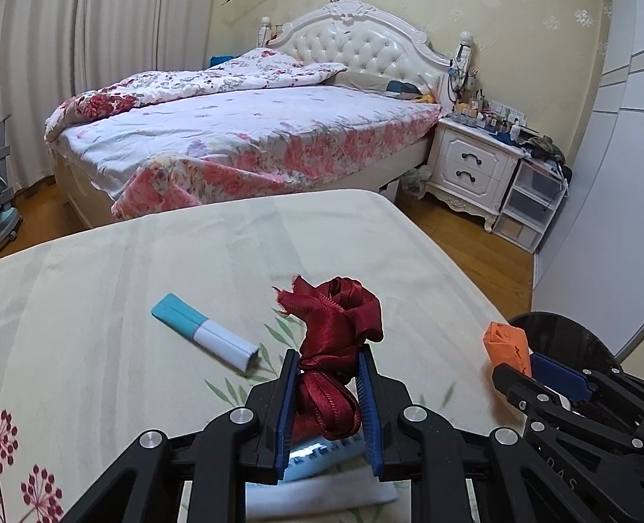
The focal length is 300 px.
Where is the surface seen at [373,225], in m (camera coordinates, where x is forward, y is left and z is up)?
(0.327, -0.056, 0.040)

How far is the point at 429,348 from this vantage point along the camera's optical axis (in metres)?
0.20

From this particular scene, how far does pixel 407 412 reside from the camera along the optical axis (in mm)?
72

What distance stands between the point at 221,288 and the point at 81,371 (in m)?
0.13

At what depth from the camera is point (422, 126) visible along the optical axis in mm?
1393

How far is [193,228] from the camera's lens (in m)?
0.29

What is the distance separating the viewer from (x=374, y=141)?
1058 millimetres

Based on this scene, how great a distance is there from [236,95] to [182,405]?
1.29 meters

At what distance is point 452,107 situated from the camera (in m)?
1.70

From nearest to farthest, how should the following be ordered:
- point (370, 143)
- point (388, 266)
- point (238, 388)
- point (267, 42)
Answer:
point (238, 388) < point (388, 266) < point (370, 143) < point (267, 42)

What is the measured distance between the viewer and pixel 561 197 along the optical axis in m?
1.28

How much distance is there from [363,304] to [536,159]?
1.79 metres

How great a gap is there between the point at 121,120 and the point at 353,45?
71.74 inches

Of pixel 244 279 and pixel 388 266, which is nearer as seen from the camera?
pixel 244 279

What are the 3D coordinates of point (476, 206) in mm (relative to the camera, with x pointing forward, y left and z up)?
(1633, -924, 345)

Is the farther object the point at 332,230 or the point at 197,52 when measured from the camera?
the point at 197,52

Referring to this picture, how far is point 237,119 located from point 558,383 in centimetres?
81.9

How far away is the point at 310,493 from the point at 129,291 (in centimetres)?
20.8

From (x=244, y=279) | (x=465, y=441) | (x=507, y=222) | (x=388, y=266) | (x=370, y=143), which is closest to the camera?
(x=465, y=441)

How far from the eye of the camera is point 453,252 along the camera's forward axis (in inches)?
56.87

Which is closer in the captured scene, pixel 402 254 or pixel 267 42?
pixel 402 254

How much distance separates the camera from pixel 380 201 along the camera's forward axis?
0.37 meters

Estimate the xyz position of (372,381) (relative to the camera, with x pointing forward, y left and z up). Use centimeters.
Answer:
(9.1, -1.6, -3.8)
